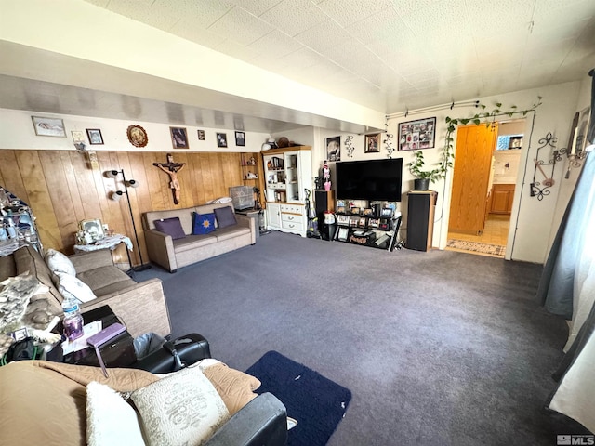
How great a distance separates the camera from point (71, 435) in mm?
621

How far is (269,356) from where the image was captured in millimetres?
1852

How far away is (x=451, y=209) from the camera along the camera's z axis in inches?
196

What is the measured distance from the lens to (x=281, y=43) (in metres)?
1.66

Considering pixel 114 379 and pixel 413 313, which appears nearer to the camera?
pixel 114 379

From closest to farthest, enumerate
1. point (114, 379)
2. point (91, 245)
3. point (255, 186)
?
1. point (114, 379)
2. point (91, 245)
3. point (255, 186)

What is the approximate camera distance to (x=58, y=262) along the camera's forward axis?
2.10 metres

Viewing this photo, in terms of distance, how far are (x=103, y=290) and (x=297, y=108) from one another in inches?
102

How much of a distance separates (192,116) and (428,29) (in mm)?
3119

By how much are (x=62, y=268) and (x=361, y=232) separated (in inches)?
158

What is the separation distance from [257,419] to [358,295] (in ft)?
6.67

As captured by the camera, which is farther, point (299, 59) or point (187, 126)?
point (187, 126)

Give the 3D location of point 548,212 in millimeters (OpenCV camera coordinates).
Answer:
(3282, -140, 3100)

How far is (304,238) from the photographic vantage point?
16.4 feet

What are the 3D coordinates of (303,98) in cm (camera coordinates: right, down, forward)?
(6, -131, 249)

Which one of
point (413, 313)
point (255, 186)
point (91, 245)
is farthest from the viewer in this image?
point (255, 186)

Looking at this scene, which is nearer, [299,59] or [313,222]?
[299,59]

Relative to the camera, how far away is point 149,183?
3.92 m

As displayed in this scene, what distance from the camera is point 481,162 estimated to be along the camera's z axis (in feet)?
14.9

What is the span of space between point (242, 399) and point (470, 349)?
178 cm

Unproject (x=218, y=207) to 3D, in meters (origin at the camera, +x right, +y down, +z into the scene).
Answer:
(-1.51, -0.29, 4.56)

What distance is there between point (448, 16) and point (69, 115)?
423 centimetres

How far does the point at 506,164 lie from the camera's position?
6.08m
